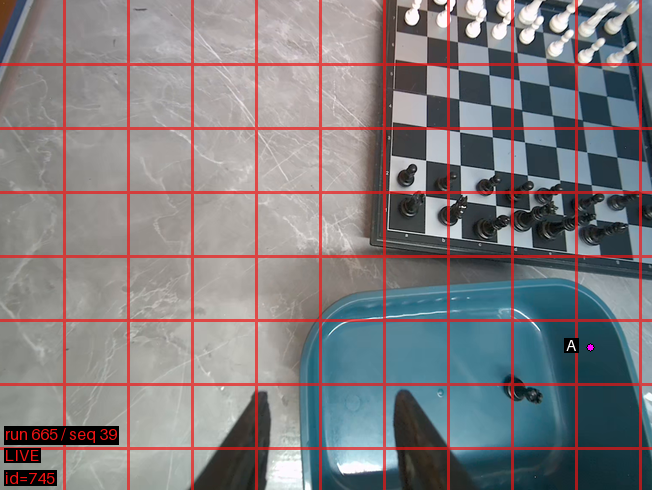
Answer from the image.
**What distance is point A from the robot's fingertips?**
25.4 cm

